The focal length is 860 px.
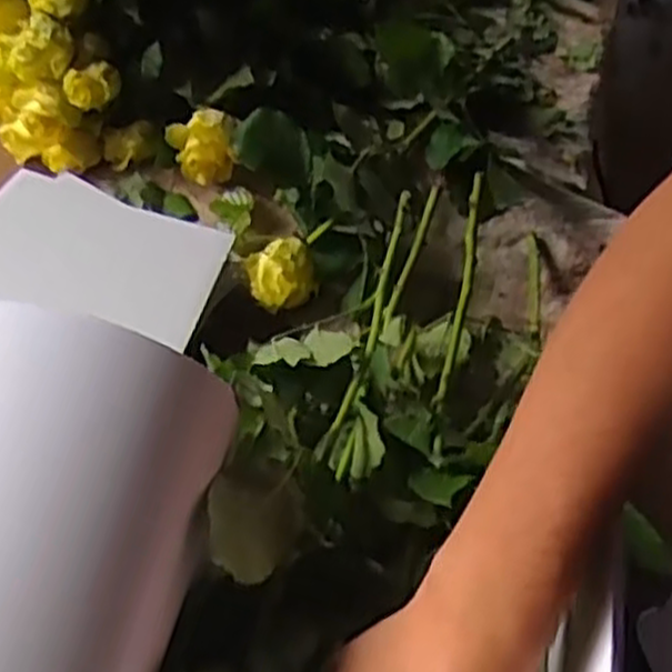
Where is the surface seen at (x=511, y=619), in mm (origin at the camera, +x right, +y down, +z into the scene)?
(60, 98, 312)

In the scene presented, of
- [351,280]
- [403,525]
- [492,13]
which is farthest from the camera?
[492,13]

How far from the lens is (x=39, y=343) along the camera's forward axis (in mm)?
333

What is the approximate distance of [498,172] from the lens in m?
0.647

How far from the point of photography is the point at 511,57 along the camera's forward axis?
2.668 ft

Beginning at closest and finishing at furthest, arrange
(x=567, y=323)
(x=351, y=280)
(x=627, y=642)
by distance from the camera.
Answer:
(x=627, y=642), (x=567, y=323), (x=351, y=280)

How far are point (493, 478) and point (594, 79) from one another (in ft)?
1.977

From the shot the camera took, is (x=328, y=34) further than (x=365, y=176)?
Yes

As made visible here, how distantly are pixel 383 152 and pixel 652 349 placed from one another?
38.1cm

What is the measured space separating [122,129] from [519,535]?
1.572 ft

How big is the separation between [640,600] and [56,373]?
1.102 feet

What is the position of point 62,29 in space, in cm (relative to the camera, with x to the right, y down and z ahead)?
(-20.5, -23.0, 62.4)

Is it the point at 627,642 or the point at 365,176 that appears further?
the point at 365,176

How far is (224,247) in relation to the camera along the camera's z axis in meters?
0.590

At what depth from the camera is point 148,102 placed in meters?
0.666

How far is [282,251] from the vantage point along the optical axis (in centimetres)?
58.5

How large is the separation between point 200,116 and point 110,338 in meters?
0.354

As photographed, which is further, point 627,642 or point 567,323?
point 567,323

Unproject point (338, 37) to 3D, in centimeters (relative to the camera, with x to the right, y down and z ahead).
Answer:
(0.2, -26.6, 75.4)

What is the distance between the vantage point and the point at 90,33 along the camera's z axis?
0.643 m

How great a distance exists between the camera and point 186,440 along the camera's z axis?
1.123ft

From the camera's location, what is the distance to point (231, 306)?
1.874 feet

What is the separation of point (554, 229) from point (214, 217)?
0.266 m
